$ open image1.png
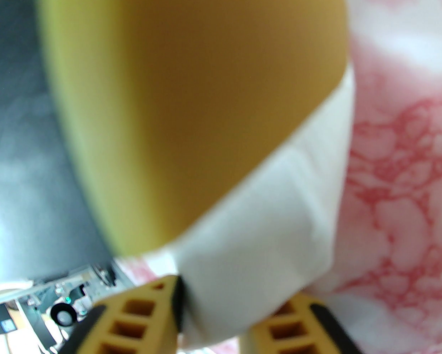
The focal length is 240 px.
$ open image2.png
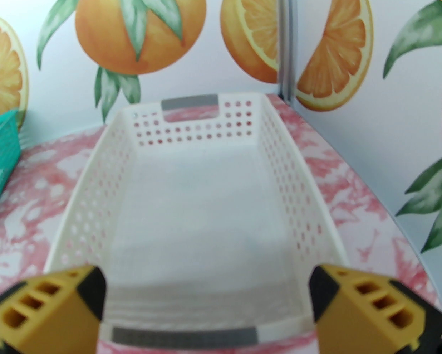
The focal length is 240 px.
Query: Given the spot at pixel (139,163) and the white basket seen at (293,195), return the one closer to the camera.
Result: The white basket seen at (293,195).
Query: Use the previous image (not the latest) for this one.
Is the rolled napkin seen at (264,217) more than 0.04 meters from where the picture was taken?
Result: Yes.
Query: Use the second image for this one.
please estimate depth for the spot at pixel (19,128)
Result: Approximately 0.41 meters.
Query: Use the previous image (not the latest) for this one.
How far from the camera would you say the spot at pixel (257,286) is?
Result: Approximately 0.07 meters.
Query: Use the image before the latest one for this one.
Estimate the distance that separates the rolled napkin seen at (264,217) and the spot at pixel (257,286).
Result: Approximately 0.02 meters.
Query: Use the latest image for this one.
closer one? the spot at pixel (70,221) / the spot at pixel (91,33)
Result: The spot at pixel (70,221).
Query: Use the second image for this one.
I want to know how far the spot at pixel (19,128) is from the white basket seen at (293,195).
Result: Approximately 0.61 meters.
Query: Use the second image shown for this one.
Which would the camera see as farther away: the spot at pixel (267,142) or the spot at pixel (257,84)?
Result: The spot at pixel (257,84).
